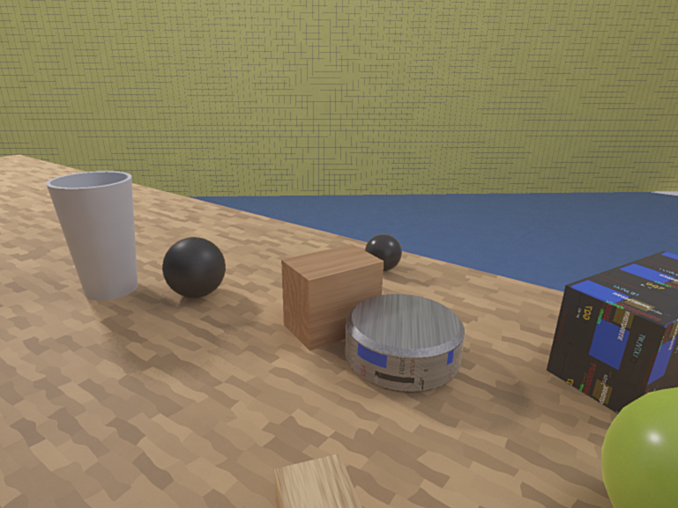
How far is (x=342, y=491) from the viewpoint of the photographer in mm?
198

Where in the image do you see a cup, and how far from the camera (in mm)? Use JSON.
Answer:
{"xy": [99, 230], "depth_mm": 391}

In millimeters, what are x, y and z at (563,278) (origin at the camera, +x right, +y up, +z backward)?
(1135, -126, -2315)

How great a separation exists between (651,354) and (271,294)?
0.299 meters

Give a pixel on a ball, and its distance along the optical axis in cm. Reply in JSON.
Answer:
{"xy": [194, 267], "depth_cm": 39.7}

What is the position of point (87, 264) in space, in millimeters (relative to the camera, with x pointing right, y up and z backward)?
(-223, -10, -404)

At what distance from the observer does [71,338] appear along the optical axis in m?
0.362

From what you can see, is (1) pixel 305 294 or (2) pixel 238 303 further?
(2) pixel 238 303

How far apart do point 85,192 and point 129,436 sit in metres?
0.209

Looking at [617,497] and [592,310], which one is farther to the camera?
[592,310]

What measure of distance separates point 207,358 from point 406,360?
149 millimetres

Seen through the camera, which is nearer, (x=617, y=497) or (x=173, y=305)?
(x=617, y=497)

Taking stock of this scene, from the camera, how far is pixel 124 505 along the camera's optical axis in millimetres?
225

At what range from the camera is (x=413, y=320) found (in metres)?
0.327

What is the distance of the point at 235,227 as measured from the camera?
2.021 feet

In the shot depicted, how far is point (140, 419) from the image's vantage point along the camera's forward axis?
280mm

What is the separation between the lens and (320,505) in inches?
7.53

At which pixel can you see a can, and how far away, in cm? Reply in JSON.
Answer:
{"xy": [404, 342], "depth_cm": 30.1}

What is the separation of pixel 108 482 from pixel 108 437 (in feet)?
0.113

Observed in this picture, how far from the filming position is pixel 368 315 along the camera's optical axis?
1.092ft
